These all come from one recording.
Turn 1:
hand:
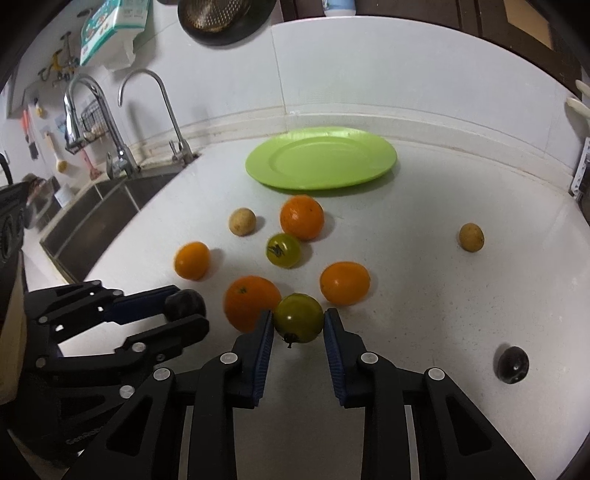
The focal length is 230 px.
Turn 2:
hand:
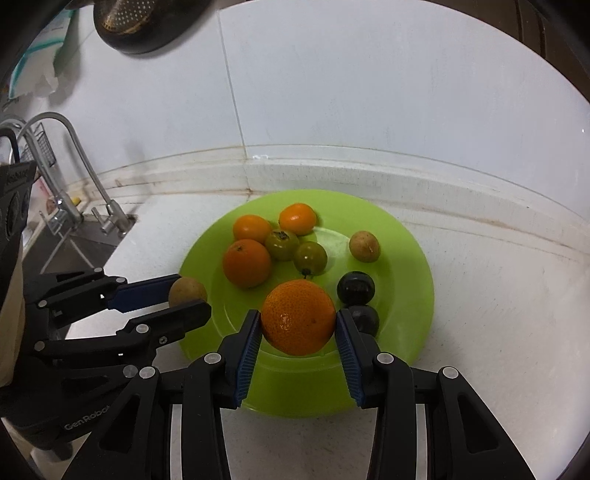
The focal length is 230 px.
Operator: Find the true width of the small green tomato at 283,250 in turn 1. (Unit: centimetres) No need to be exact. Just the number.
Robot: 3
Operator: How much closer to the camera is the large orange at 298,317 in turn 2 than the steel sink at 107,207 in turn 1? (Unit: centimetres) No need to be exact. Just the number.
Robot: 32
